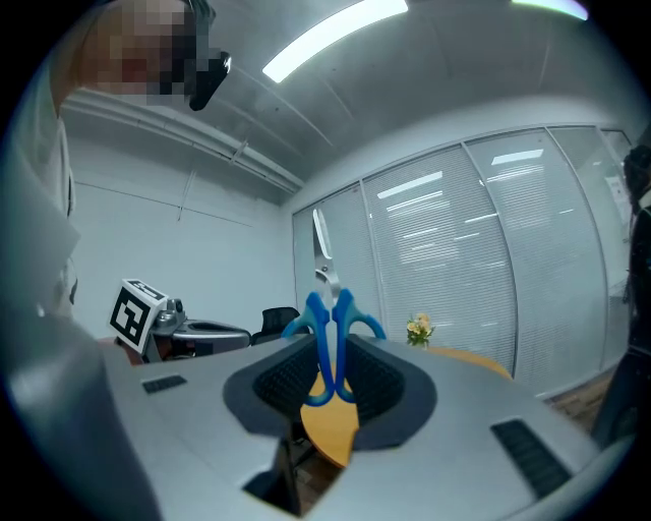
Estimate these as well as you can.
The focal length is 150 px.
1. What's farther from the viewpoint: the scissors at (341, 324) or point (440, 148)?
Point (440, 148)
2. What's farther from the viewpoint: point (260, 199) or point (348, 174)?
Point (260, 199)
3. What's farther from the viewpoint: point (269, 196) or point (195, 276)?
Point (269, 196)
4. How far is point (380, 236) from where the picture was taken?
4.5 ft
